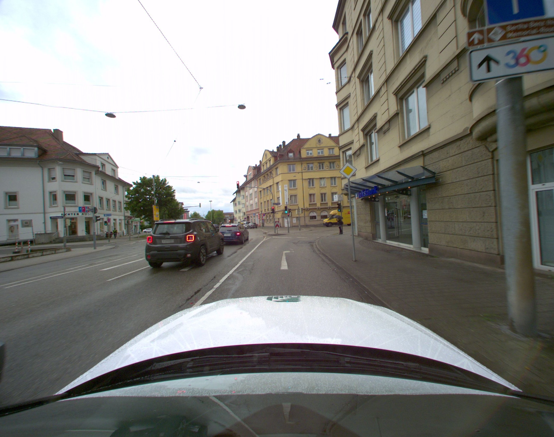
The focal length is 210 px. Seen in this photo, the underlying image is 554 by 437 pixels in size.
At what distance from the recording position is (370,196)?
10.9 m

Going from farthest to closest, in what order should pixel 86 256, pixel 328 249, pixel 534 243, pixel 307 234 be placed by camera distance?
pixel 307 234 → pixel 86 256 → pixel 328 249 → pixel 534 243

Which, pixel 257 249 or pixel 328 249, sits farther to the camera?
pixel 257 249

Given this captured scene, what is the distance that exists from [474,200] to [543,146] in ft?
5.62

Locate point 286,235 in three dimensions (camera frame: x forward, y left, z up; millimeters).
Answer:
(20021, -555, -1710)

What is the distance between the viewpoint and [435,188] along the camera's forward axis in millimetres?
6890

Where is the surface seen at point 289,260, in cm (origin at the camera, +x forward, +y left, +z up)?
(758, -32, -156)

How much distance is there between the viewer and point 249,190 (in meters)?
66.6

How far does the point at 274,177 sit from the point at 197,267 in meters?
41.3

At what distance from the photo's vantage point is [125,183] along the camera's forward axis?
4388cm

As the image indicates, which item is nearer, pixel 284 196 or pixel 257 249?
pixel 257 249

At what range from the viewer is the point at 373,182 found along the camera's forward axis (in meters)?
8.66

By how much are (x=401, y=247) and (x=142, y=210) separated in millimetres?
40481

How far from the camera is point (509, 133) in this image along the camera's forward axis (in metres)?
2.42

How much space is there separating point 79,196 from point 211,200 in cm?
4532

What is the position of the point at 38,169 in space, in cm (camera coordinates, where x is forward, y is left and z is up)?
(2809, 3280, 638)

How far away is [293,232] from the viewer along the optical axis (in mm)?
22772

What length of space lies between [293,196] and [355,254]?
35.8m

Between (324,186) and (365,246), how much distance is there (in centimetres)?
3401

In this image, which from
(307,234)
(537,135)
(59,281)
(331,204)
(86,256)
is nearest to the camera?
(537,135)

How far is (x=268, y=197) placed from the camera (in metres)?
50.1

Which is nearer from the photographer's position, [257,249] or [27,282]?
[27,282]

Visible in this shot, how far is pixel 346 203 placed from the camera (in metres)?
42.6
